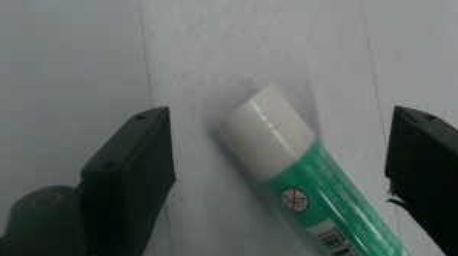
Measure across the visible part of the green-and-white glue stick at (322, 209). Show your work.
Physical span ≈ 2.4 cm
Edges: (300, 228), (353, 185)
Span in the image = √((353 - 300)² + (228 - 185)²) = 68 px
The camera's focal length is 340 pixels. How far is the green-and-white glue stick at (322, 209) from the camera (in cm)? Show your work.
Distance from the camera = focal length · physical span / span in the image = 340 · 2.4 / 68 = 12.0 cm
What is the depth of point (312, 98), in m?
0.143
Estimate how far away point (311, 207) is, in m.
0.116
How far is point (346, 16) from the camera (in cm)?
14.7
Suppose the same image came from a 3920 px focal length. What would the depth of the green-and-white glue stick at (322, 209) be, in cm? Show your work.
Distance from the camera = focal length · physical span / span in the image = 3920 · 2.4 / 68 = 138.4 cm
